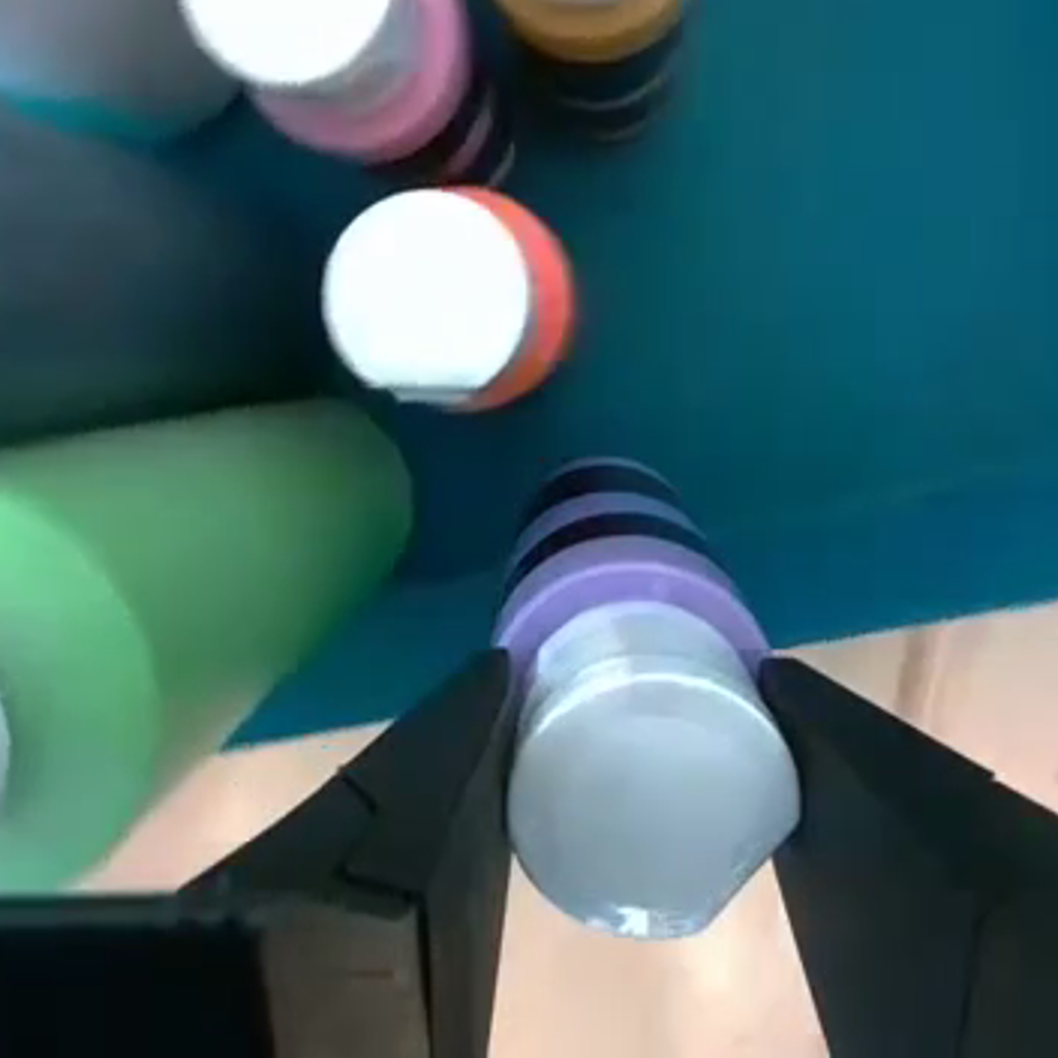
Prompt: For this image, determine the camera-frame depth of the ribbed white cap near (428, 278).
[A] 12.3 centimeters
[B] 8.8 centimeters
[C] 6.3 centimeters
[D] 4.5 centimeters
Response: A

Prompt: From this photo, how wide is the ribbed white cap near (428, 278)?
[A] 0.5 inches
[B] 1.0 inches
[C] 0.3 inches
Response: B

